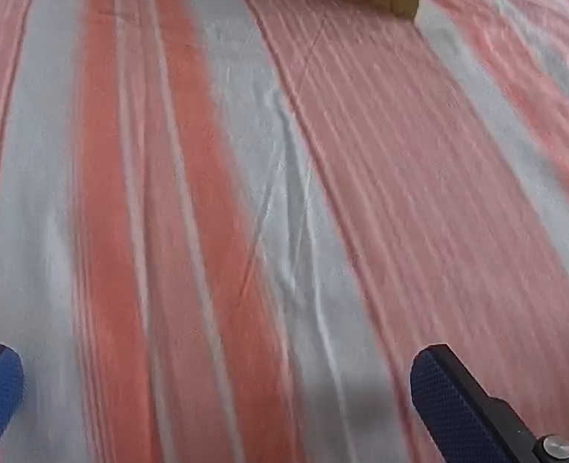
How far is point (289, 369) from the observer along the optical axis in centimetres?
11.4

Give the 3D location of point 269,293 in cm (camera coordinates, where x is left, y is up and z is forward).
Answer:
(0.4, -1.7, 12.4)

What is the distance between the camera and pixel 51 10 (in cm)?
17.7

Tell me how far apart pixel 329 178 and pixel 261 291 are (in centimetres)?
4.6

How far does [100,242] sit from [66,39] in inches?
4.07

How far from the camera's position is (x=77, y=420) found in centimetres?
9.7

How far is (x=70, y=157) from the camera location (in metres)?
0.14

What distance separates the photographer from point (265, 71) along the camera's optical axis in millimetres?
172

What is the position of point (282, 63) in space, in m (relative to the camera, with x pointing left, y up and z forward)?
(0.000, 0.067, 0.176)

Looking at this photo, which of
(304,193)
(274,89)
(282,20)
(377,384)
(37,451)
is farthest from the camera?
(282,20)

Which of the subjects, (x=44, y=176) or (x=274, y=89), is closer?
(x=44, y=176)

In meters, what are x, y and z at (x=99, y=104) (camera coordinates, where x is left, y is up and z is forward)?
(0.065, 0.045, 0.150)

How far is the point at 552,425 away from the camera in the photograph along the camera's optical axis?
4.55 inches

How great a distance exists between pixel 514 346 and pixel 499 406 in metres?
0.05

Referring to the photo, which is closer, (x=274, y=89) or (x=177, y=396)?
(x=177, y=396)

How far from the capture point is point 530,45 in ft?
0.74

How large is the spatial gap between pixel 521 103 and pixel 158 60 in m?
0.17

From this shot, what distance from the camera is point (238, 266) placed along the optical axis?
0.416 ft

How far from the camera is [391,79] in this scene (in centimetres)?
18.2

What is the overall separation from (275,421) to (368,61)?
14.8 centimetres

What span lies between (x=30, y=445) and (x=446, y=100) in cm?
19.2

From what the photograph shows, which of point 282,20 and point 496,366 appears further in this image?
point 282,20

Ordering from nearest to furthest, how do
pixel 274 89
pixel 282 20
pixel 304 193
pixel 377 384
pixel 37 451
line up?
pixel 37 451 → pixel 377 384 → pixel 304 193 → pixel 274 89 → pixel 282 20
